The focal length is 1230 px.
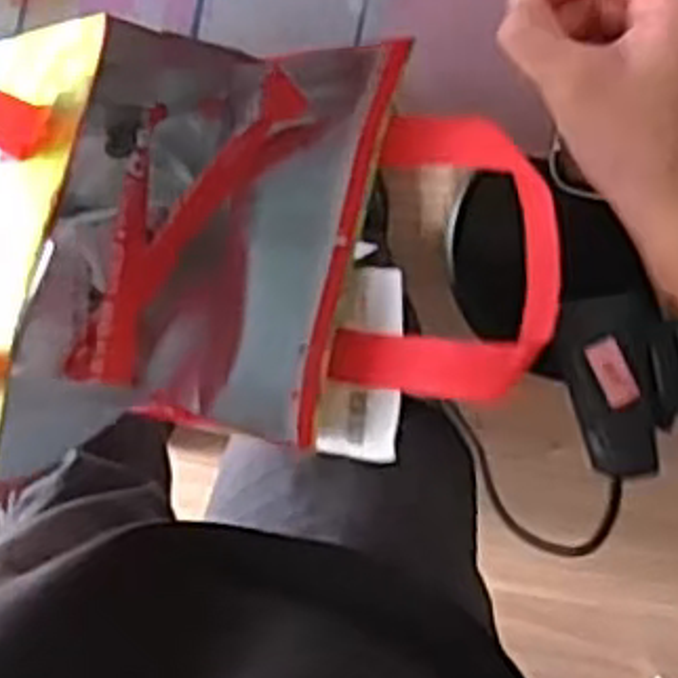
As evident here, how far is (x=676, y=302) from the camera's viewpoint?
1.565ft

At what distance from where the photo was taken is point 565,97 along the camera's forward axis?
19.10 inches

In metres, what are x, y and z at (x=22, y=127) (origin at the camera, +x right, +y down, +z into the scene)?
(-0.122, -0.082, 0.472)

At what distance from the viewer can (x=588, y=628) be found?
157.0 cm

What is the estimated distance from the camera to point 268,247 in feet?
1.964

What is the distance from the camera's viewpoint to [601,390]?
0.478 metres

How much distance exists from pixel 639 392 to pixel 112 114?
0.436 m

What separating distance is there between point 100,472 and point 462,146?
1.811ft

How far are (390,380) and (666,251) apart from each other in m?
0.122

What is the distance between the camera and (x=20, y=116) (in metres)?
0.471

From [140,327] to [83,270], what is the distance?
57 millimetres

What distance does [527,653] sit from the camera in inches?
63.16

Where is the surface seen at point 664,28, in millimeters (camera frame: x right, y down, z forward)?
(127, -121, 468)

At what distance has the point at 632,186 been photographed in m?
0.479

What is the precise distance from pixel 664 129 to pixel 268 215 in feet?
0.690

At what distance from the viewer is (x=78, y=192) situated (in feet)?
2.584

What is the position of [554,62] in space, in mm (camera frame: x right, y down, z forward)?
(87, -111, 485)
